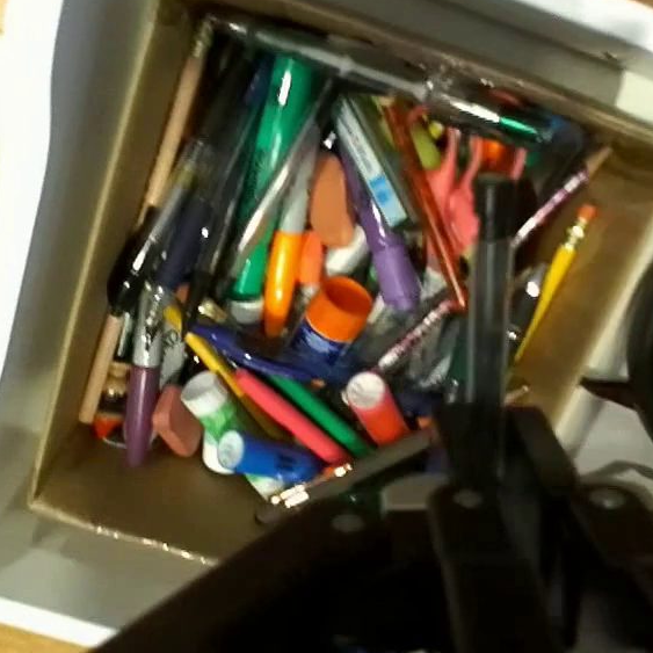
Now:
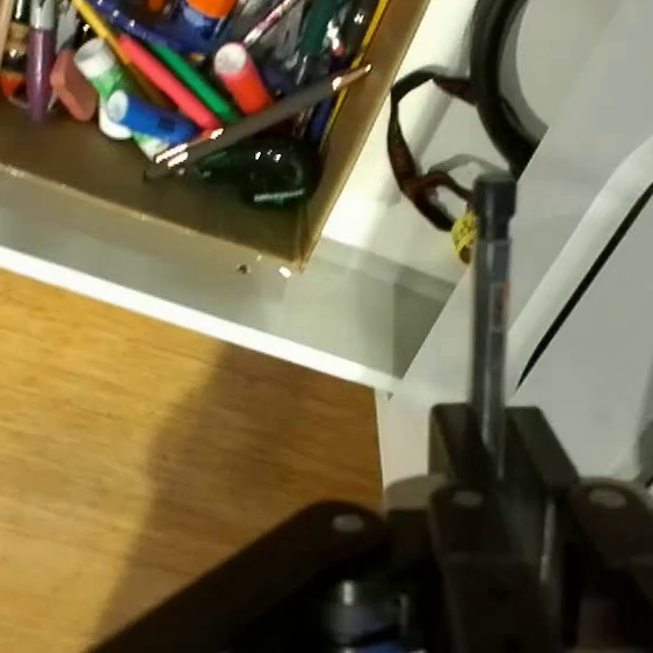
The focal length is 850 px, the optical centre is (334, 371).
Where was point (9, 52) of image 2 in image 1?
[108, 392]
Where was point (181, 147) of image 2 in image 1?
[301, 487]
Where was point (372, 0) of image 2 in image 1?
[527, 313]
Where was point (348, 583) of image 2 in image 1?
on the gripper
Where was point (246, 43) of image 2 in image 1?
[380, 369]
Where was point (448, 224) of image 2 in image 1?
hidden
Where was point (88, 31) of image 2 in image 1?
[197, 365]
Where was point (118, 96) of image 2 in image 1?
[232, 437]
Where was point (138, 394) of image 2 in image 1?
out of view
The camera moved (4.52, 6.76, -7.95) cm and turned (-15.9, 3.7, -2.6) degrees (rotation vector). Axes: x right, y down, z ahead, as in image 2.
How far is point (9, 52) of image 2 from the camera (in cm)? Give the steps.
Match in image 1: (108, 392)
Lens distortion: small
With the camera's turn undone = (108, 392) rotated by (15.9, -3.7, 2.6) degrees = (44, 137)
Parallax in y = 137 - 52 = 85 px
Pixels from centre = 137 - 371 = -234 px
Depth = (focal length * move down - pixels from centre * move ahead) / parallax = (850 * 6.76 - (-234) * (-7.95)) / 85 = (5746 - 1860.3) / 85 = 3885.7 / 85 = 45.7 cm
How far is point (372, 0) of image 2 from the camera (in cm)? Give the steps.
Match in image 1: (527, 313)
Lens distortion: small
With the camera's turn undone = (527, 313) rotated by (15.9, -3.7, 2.6) degrees = (487, 76)
Parallax in x = 487 - 372 = 115 px
Pixels from centre = 487 - 334 = 153 px
Depth = (focal length * move right - pixels from centre * move ahead) / parallax = (850 * 4.52 - 153 * (-7.95)) / 115 = (3842 - (-1216.35)) / 115 = 5058.35 / 115 = 44.0 cm
